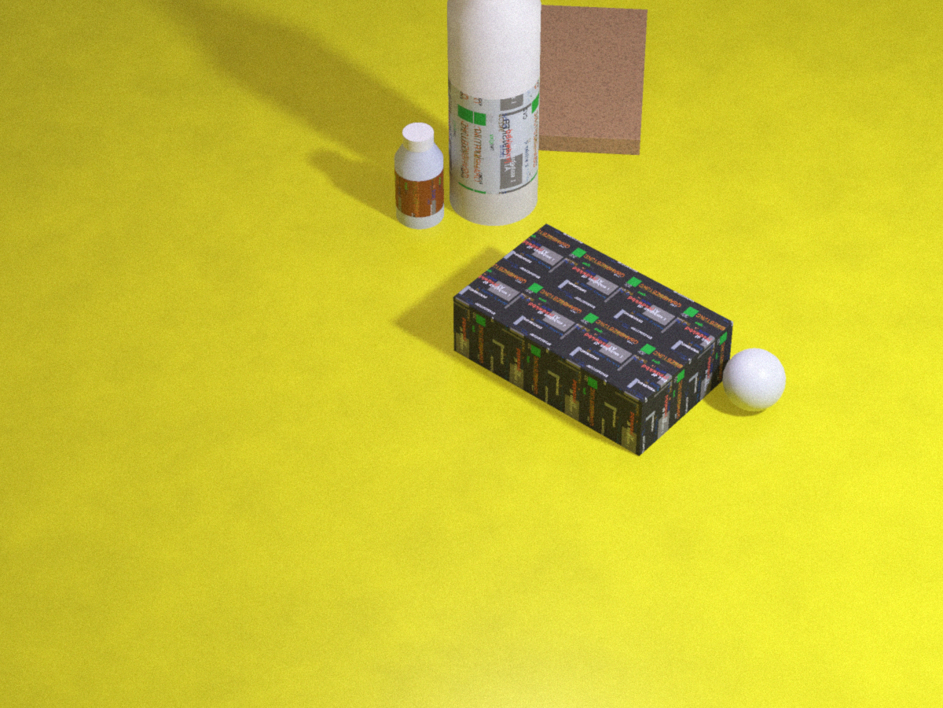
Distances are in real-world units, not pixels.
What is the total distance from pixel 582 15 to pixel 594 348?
0.582m

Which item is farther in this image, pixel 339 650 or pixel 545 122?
pixel 545 122

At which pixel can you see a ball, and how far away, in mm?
(754, 379), 2202 mm

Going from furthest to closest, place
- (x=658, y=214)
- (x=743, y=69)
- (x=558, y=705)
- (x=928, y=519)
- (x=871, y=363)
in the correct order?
(x=743, y=69)
(x=658, y=214)
(x=871, y=363)
(x=928, y=519)
(x=558, y=705)

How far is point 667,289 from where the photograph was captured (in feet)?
7.416

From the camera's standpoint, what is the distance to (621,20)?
8.698ft

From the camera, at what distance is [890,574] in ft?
6.872

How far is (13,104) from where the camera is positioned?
2582mm

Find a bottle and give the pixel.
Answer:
(419, 178)

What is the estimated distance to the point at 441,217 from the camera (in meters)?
2.437

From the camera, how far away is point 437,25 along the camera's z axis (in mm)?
2682

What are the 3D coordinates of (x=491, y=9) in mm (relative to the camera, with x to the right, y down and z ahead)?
(18, -317, 2270)

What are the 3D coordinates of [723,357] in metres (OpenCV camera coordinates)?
(0.229, 0.003, 2.246)

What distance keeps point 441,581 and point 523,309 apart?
286 millimetres

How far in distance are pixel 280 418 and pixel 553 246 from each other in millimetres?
303

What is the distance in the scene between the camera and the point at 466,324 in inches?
89.16

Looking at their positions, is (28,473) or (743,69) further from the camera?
(743,69)

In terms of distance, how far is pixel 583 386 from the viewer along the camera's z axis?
7.208ft

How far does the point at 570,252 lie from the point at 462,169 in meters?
0.167
